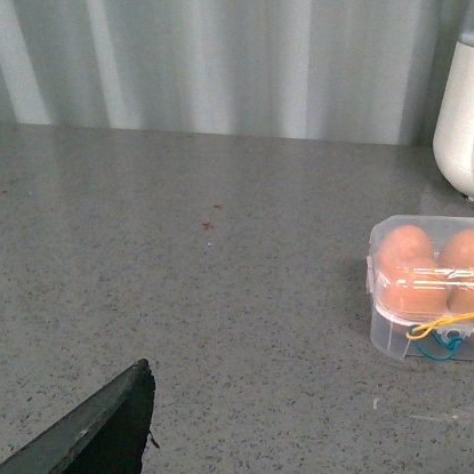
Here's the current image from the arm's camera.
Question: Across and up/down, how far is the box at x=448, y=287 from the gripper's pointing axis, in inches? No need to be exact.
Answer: right by 3 / down by 3

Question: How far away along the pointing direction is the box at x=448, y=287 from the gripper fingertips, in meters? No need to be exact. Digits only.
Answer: 0.17

